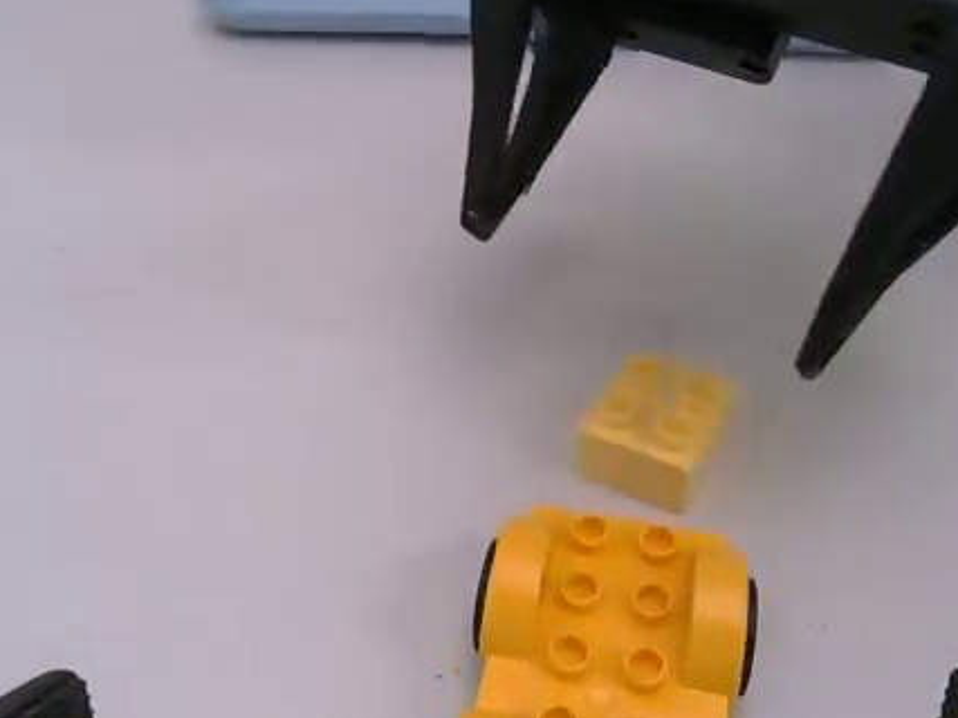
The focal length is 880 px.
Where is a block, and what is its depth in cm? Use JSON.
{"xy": [656, 429], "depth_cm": 23.7}
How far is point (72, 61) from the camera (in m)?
0.444
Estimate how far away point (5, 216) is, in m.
0.346
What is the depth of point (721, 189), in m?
0.352
